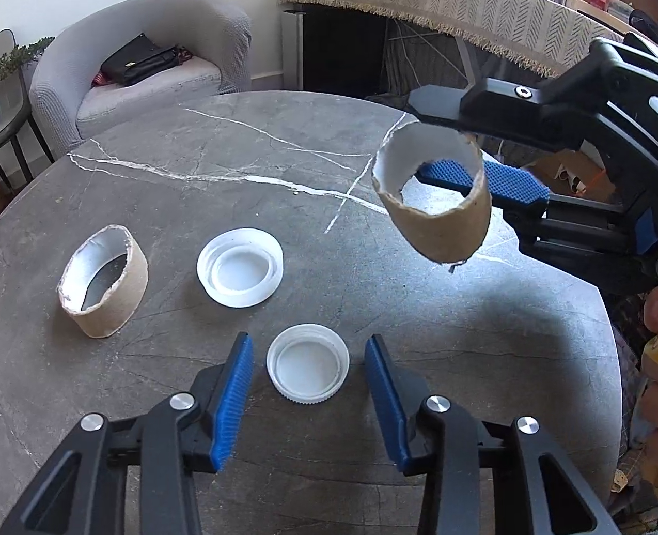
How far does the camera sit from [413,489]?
0.09m

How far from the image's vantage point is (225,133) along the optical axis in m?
0.23

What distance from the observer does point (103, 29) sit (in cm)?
73.2

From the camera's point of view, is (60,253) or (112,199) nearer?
(60,253)

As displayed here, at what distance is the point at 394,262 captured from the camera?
0.16 metres

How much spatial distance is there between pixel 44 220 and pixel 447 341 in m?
0.28

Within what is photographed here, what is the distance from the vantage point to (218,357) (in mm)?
123

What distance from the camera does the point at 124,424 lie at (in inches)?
2.71

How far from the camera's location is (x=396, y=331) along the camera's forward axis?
136 mm

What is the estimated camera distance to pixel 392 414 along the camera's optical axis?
7.7cm

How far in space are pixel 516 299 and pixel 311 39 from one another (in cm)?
143.7

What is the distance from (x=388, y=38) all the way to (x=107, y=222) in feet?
5.37

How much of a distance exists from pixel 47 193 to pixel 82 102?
2.968 feet

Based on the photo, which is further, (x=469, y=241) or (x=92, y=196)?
(x=92, y=196)

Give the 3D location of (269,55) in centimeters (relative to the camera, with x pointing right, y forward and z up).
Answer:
(-28.7, 133.4, 108.0)

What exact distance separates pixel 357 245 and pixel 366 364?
68 mm

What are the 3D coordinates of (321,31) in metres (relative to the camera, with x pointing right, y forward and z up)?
(-0.015, 1.127, 1.043)

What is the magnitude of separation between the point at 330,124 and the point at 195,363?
213 mm

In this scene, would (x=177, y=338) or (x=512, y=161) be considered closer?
(x=177, y=338)

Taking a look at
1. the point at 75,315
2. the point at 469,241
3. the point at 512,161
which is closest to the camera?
the point at 469,241

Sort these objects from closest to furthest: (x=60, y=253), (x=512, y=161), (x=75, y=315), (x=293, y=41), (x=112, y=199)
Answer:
1. (x=75, y=315)
2. (x=60, y=253)
3. (x=112, y=199)
4. (x=512, y=161)
5. (x=293, y=41)

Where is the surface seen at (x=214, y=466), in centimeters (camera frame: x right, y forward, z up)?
(-2.7, 6.3, -4.9)

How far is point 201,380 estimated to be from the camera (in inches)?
3.46
